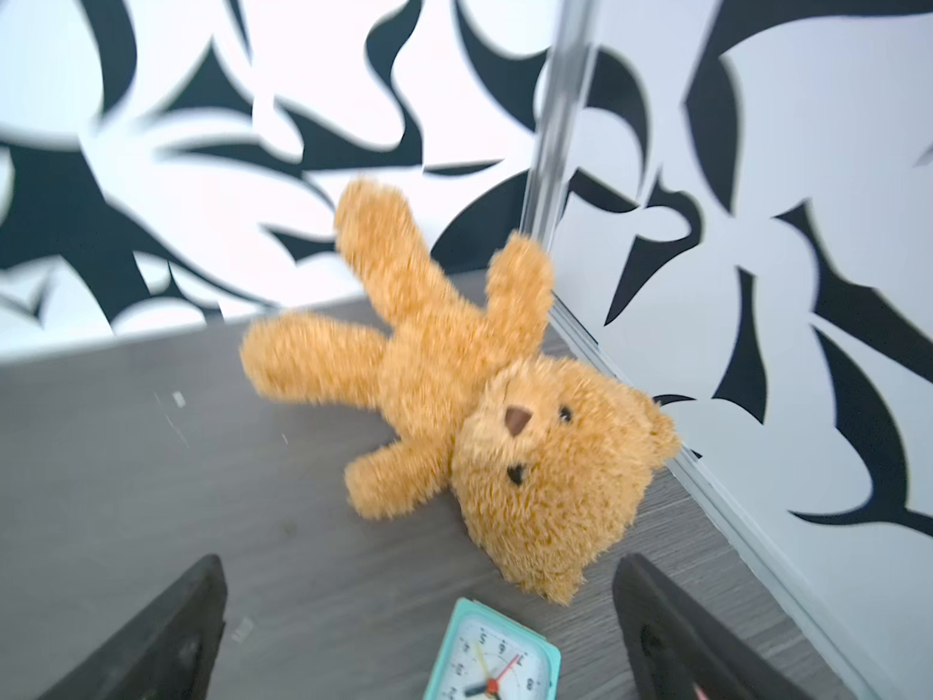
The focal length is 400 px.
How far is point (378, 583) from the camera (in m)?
0.274
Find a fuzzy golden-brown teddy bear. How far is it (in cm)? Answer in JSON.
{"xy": [466, 381], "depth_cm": 30.1}
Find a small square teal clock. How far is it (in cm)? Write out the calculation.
Location: (490, 659)
Opposite edges: (440, 648), (557, 648)
Size in the image = 557 - 440 = 117 px
Real size: about 6.4 cm
Distance from the camera = focal length * real size / size in the image = 400 * 6.4 / 117 = 21.9 cm
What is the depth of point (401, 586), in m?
0.272
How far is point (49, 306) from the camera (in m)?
0.427
